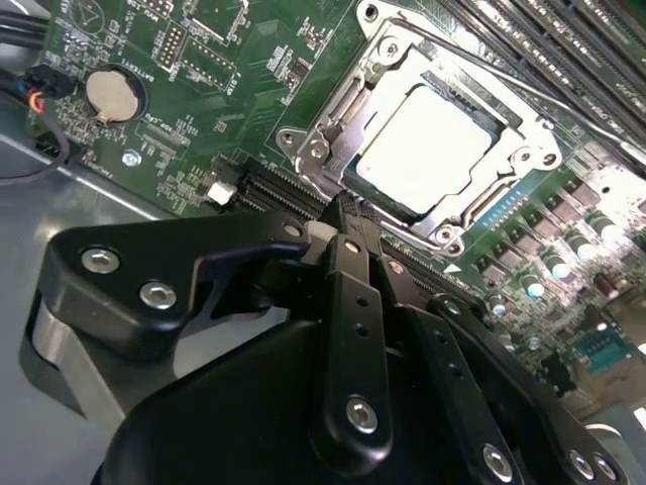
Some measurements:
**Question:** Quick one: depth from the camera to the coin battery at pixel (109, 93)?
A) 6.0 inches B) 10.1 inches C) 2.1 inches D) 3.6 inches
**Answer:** A

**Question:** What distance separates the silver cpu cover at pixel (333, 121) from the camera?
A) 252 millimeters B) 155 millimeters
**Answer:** B

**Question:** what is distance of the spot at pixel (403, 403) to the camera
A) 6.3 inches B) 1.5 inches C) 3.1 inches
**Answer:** C

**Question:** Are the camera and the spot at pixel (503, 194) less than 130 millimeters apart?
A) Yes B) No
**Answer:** B

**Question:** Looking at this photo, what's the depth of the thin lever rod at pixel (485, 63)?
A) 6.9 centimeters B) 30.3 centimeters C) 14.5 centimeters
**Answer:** C

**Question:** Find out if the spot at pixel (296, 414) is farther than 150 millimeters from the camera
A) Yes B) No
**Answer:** B

